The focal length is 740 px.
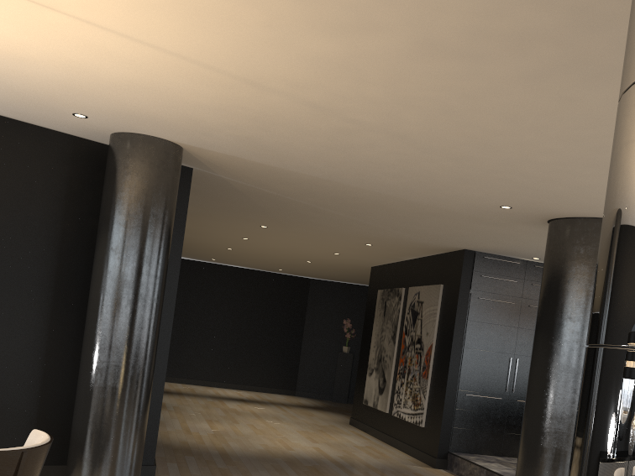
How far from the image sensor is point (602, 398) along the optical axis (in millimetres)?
1553

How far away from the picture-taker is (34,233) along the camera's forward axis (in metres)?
5.83

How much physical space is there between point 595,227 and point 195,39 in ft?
13.1

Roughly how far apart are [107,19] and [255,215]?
5.28m

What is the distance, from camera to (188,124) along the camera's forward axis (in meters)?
5.24

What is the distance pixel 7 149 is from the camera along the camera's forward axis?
5.76m

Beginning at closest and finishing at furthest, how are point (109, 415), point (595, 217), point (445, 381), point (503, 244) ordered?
point (109, 415)
point (595, 217)
point (503, 244)
point (445, 381)

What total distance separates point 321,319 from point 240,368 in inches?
84.7

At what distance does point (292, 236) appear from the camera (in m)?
10.2

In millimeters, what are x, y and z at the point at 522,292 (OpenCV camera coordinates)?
(2578, 681, 9257)

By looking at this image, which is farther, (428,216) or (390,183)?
(428,216)

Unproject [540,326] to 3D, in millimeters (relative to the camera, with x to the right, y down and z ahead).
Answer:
(1978, 782, 6468)

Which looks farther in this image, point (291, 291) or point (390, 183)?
point (291, 291)

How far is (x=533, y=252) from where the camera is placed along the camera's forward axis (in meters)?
8.65

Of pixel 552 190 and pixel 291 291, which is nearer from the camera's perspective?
pixel 552 190

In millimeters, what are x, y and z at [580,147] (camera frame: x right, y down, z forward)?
(1556, -532, 4439)

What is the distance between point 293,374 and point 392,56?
1384 cm

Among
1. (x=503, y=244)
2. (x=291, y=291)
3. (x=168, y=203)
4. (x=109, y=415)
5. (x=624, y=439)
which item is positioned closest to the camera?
(x=624, y=439)

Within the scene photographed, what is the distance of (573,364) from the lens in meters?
6.14

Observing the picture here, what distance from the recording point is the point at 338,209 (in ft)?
25.2

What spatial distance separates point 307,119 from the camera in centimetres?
471

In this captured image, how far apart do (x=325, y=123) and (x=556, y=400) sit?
3214 mm

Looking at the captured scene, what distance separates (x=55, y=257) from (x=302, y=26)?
134 inches
